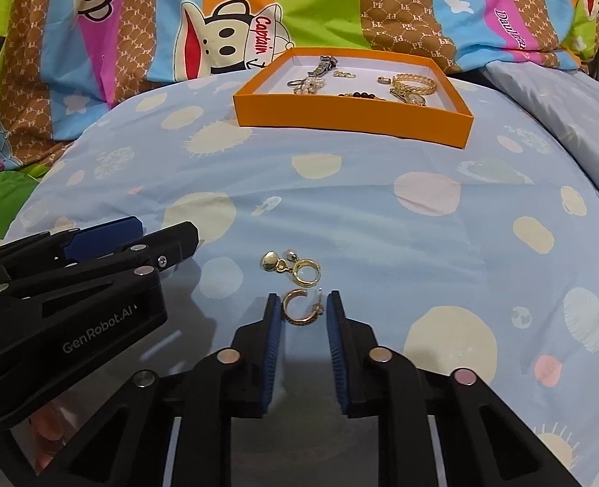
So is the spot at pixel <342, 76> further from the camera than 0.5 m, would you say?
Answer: no
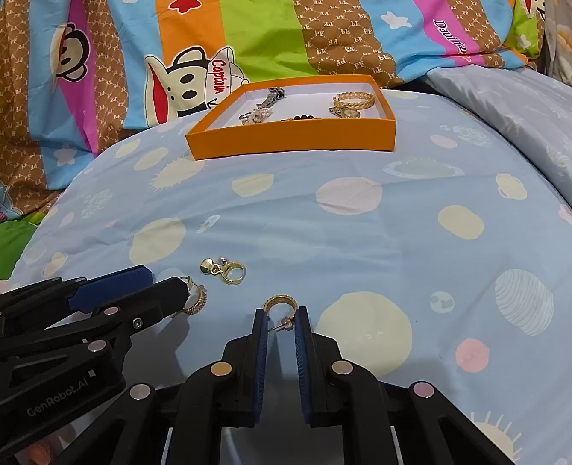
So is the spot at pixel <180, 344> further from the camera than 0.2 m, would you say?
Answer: no
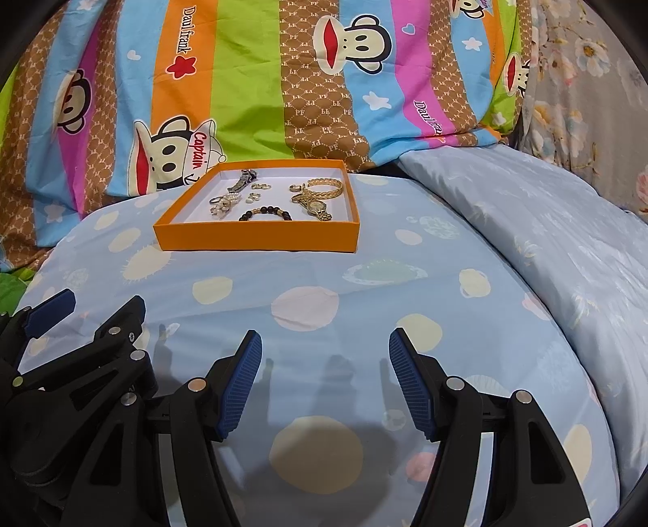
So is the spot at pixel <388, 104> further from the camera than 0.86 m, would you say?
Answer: no
